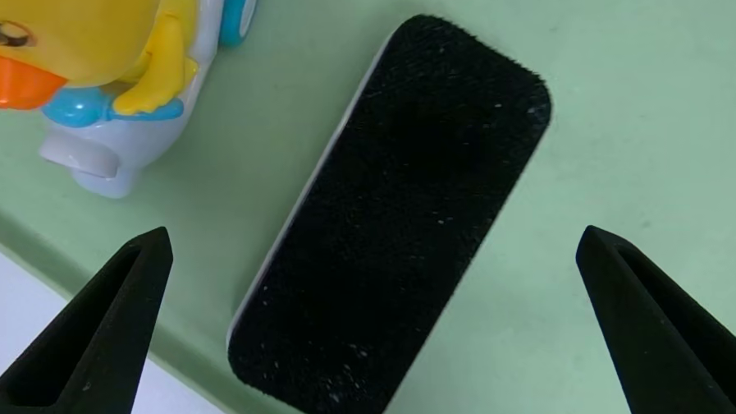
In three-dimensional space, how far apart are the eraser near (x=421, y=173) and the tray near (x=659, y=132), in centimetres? 9.8
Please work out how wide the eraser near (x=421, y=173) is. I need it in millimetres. 54
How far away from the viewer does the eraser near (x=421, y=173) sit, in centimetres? 15.7
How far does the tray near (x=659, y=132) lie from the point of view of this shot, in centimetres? 18.8
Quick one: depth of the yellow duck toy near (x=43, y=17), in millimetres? 83
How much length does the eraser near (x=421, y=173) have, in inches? 4.8
